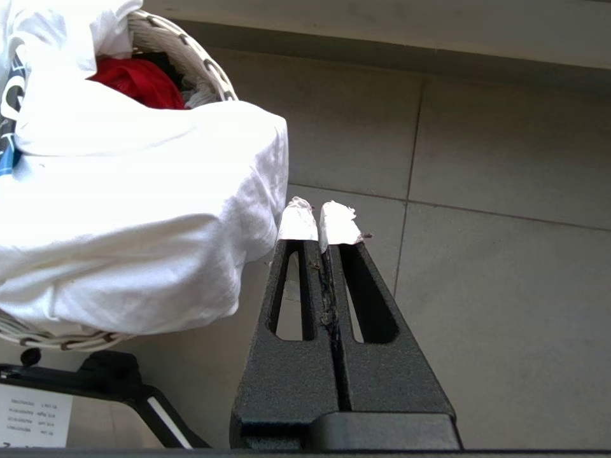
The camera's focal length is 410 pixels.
Estimate how far from the lens the white T-shirt seen at 126,217 is.

around 0.303m

Range to the red garment seen at 142,83?

around 0.427m

the depth at the spot at 102,265?

around 0.313m

Tell me the distance between the camera and the spot at 576,165.

around 0.720m

How far is the spot at 190,263 from me, looking through this camera?

around 0.302m

Where along the depth axis is the spot at 130,187, counting from the camera?

around 0.318m

How much distance separates the camera from the spot at 179,211?

around 0.295m

